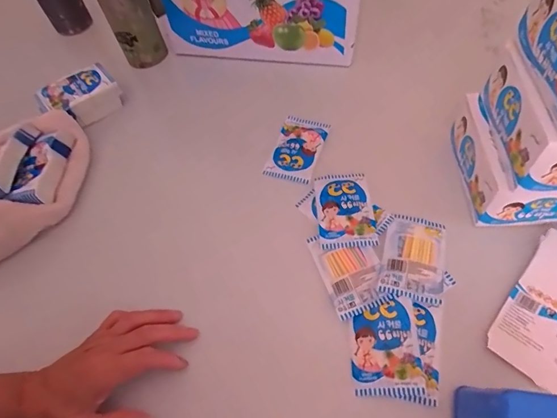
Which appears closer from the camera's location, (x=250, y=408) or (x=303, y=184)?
(x=250, y=408)

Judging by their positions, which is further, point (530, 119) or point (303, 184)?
point (303, 184)

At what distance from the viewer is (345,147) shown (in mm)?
530

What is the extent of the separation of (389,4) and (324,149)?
279 mm

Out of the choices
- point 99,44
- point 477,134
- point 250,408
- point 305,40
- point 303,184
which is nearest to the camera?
point 250,408

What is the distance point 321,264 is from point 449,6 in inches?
19.33

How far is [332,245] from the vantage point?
433 millimetres

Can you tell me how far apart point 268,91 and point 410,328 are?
1.504ft

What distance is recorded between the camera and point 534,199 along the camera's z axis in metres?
0.383

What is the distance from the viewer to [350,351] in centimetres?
37.8

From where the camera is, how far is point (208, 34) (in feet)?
1.942

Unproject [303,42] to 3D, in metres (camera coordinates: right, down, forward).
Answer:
(0.038, -0.249, 0.575)

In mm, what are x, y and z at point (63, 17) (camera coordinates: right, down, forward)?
(-359, -320, 651)

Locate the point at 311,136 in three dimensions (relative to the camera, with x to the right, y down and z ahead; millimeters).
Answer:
(46, -98, 520)

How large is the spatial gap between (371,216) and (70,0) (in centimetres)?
61.3

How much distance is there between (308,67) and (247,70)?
101mm

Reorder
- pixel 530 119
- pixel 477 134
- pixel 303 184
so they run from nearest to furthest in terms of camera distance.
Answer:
pixel 530 119 < pixel 477 134 < pixel 303 184

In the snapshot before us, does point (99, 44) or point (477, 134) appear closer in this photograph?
point (477, 134)

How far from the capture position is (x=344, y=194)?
0.463 metres

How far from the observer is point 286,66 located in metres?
0.621

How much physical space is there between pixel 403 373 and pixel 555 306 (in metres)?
0.168

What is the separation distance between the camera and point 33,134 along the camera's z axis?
20.30 inches

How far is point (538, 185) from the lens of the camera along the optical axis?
1.173 feet
